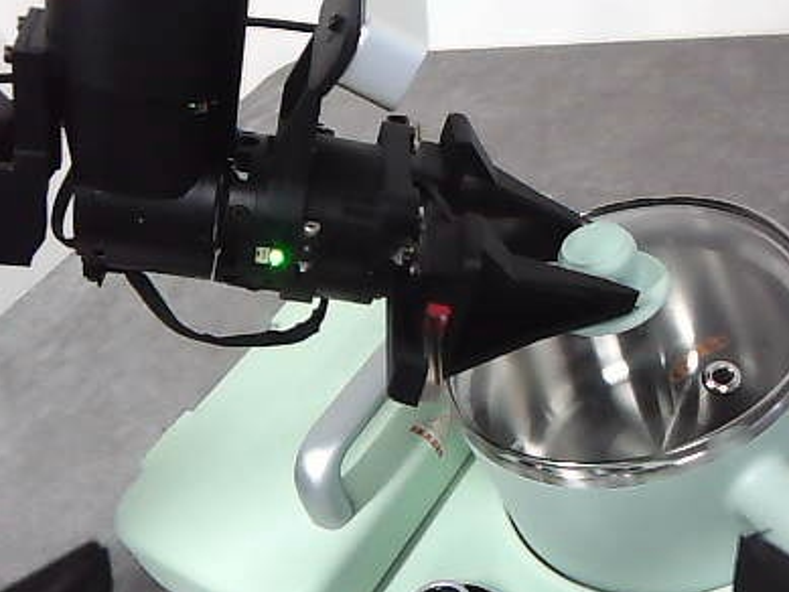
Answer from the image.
Question: Would the lid be in the half of this photo touching the neighbouring image if the neighbour went on the right?
[a] yes
[b] no
Answer: a

Question: For someone facing the lens head-on, which arm, right or left, could reach the lid without crossing their body?
[a] left
[b] right
Answer: a

